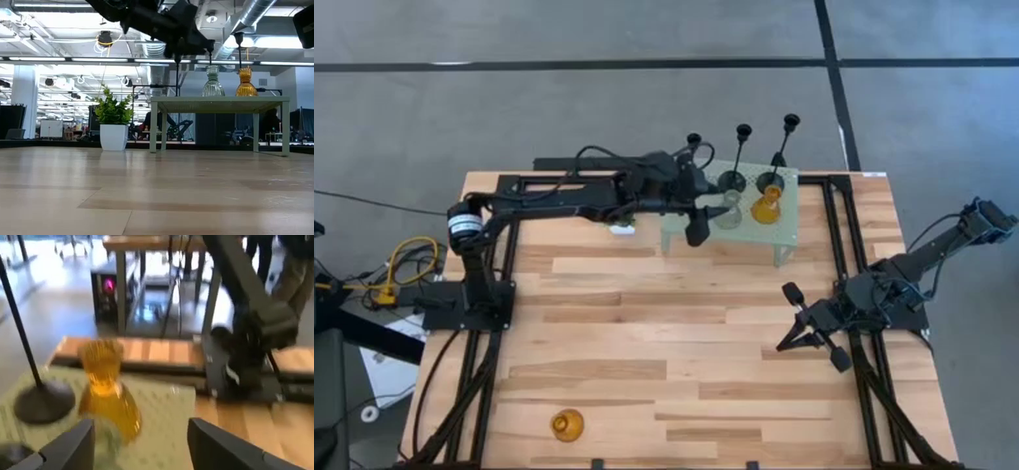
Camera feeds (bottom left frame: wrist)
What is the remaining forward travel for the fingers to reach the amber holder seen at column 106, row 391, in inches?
4.9

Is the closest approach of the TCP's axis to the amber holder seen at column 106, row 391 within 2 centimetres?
No.

